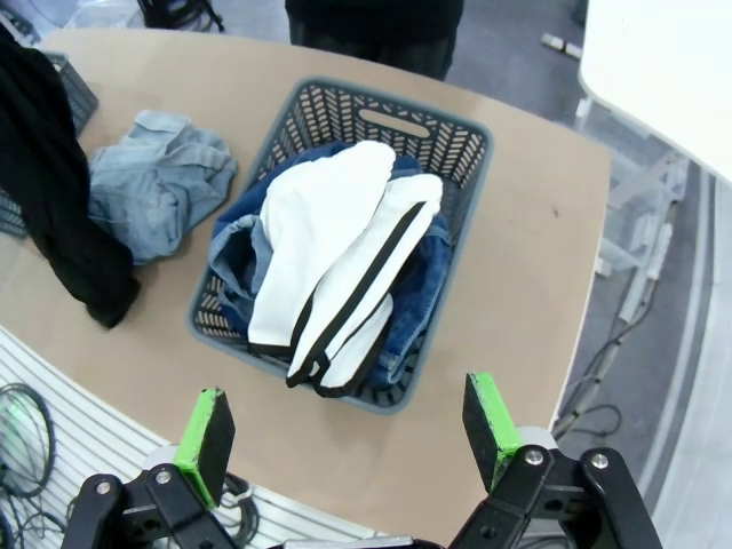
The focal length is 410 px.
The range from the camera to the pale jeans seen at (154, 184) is 0.474m.
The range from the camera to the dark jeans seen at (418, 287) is 0.383m.
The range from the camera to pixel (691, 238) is 1.399m.
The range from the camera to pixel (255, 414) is 0.471m.
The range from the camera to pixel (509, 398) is 0.465m.
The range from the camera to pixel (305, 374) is 0.311m.
